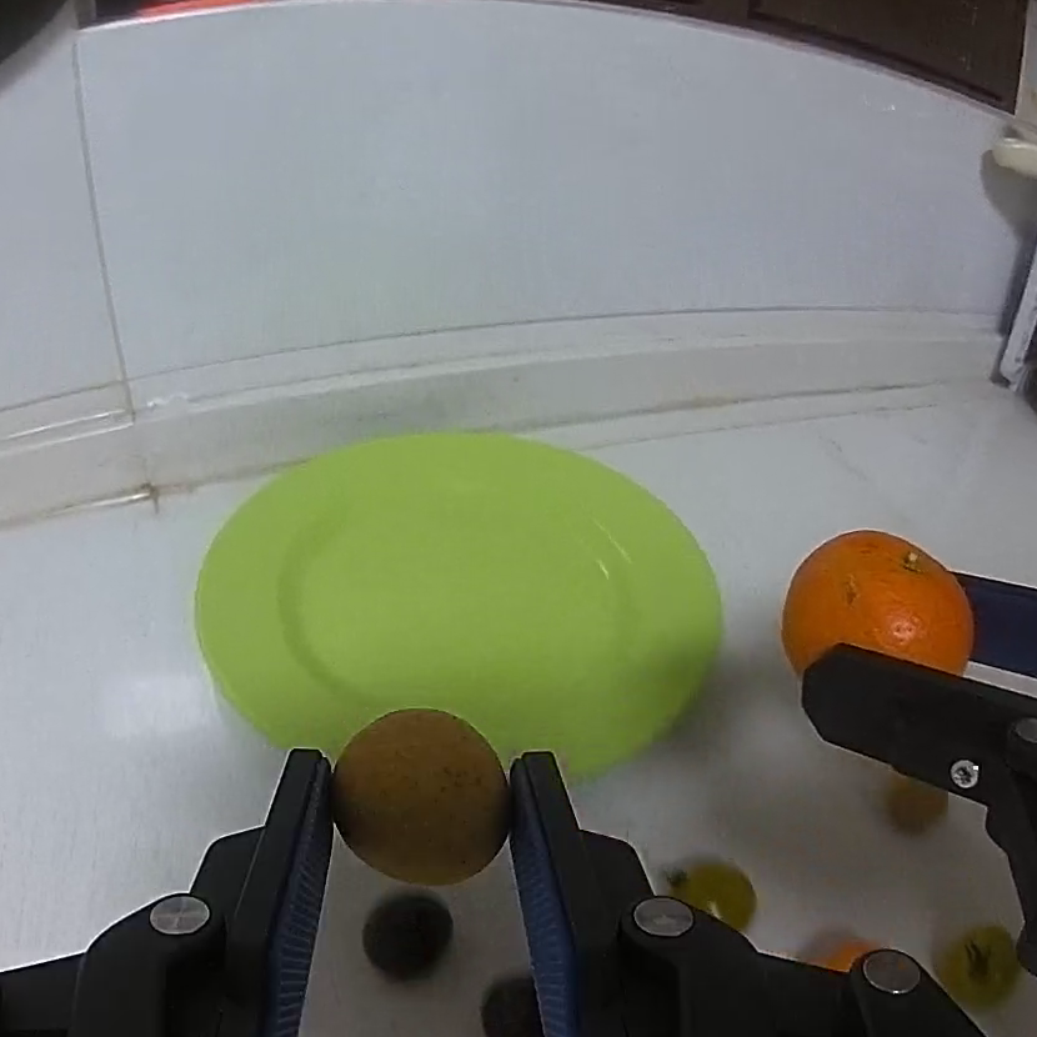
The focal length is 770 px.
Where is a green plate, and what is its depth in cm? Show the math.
Location: (507, 584)
Edges: (199, 575), (720, 622)
Span in the image = √((720 - 199)² + (622 - 575)²) = 523 px
Real span ≈ 21.7 cm
Distance = focal length × real span / span in the image = 770 × 21.7 / 523 = 31.9 cm
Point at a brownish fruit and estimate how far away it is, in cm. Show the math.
Location: (417, 787)
Edges: (332, 797), (507, 797)
Span in the image = 507 - 332 = 175 px
Real span ≈ 2.6 cm
Distance = focal length × real span / span in the image = 770 × 2.6 / 175 = 11.4 cm
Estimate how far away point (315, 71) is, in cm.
29.5
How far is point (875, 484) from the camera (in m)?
0.410
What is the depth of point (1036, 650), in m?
0.117
